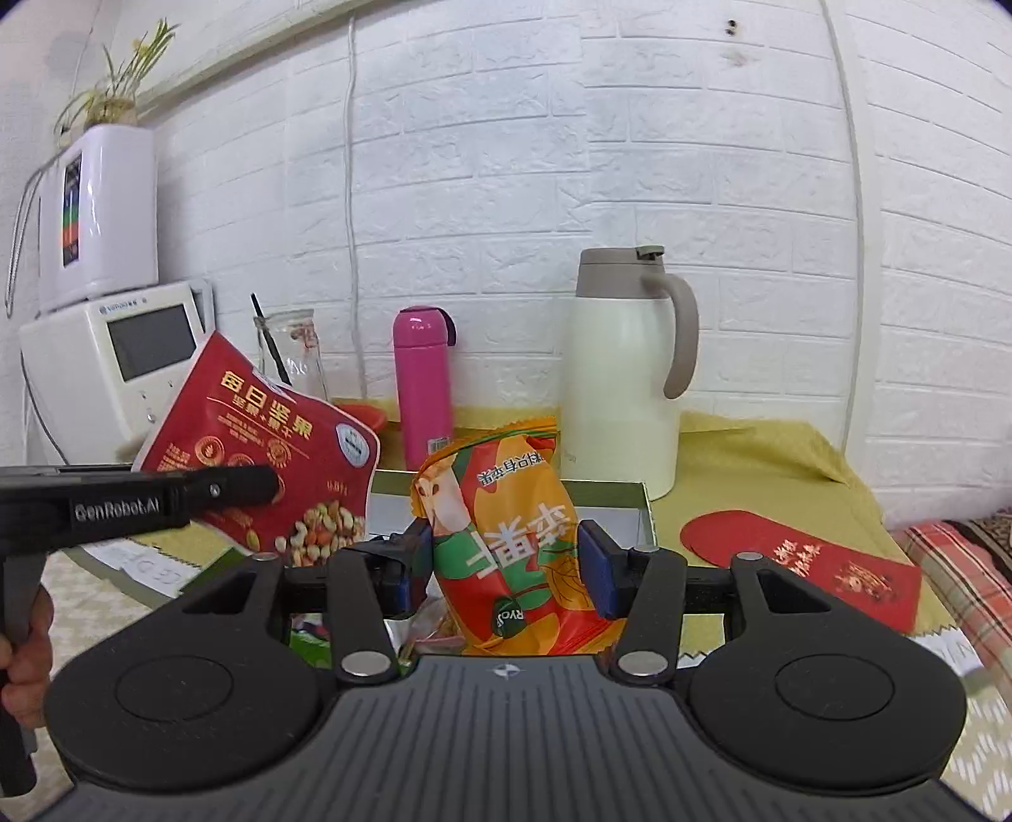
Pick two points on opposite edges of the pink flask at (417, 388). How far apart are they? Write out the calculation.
Physical span ≈ 6.3 cm
Opposite edges: (396, 388), (450, 388)
Span in the image = 450 − 396 = 54 px
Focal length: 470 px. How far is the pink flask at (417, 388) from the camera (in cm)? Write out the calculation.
Depth = focal length × physical span ÷ span in the image = 470 × 6.3 ÷ 54 = 54.8 cm
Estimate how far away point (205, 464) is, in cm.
18.6
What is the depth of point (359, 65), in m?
0.52
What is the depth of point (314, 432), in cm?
24.3
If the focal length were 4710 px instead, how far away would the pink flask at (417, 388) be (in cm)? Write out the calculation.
Depth = focal length × physical span ÷ span in the image = 4710 × 6.3 ÷ 54 = 549.5 cm
